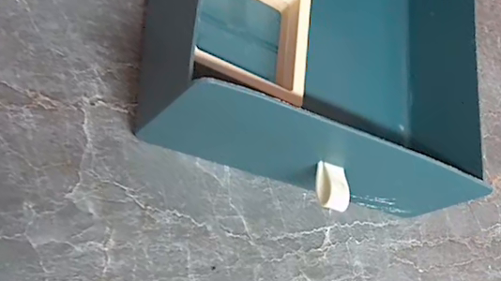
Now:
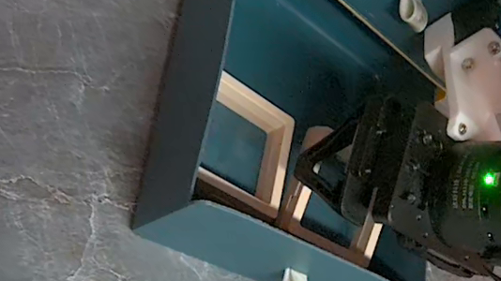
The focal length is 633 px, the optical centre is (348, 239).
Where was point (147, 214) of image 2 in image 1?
[148, 111]
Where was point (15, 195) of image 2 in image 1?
out of view
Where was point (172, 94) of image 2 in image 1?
out of view
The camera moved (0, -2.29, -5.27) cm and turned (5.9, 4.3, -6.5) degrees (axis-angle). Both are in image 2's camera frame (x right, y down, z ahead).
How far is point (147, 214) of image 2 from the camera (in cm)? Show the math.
Same point in image 1: (148, 111)
Lens distortion: small, but non-square pixels can throw off triangulation
Estimated depth: about 33.1 cm
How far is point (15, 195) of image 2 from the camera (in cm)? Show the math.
Same point in image 1: out of view, so can't triangulate
Estimated depth: about 30.2 cm
